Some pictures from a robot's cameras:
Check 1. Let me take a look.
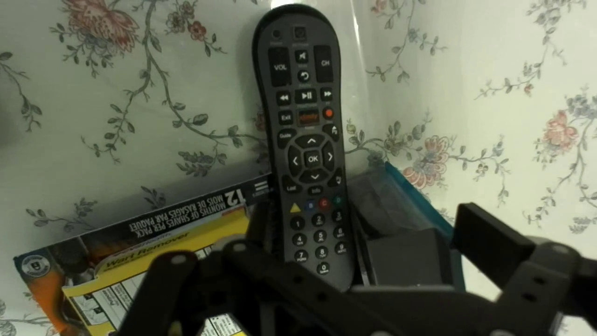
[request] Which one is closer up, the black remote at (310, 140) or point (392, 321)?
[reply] Point (392, 321).
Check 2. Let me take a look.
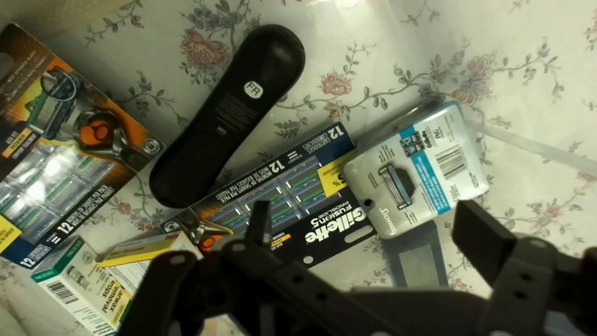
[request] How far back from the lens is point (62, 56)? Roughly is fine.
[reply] 273 millimetres.
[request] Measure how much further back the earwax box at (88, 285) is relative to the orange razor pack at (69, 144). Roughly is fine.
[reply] 51 millimetres.
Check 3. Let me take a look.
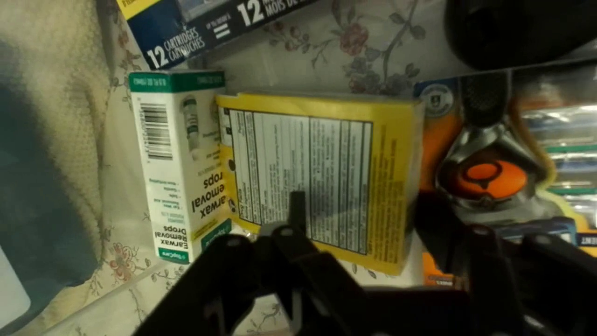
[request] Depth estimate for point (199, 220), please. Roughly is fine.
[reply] 181 millimetres.
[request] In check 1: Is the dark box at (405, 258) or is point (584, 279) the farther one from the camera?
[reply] The dark box at (405, 258).
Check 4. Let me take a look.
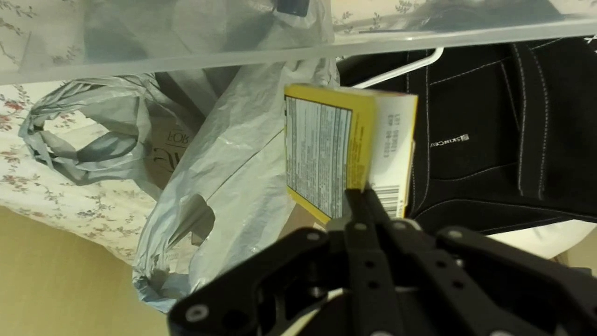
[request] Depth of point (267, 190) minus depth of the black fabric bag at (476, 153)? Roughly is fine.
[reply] -162 millimetres.
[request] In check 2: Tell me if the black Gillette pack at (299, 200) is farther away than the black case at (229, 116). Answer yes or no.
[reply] Yes.
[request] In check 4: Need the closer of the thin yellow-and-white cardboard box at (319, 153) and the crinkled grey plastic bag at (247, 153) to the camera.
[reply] The thin yellow-and-white cardboard box.
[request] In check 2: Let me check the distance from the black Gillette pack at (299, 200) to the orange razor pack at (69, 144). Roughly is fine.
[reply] 201 millimetres.
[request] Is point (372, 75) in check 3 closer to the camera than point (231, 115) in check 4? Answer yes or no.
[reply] Yes.
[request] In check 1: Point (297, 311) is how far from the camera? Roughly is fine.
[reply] 83 millimetres.
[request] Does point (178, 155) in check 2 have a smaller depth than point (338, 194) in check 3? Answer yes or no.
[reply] No.
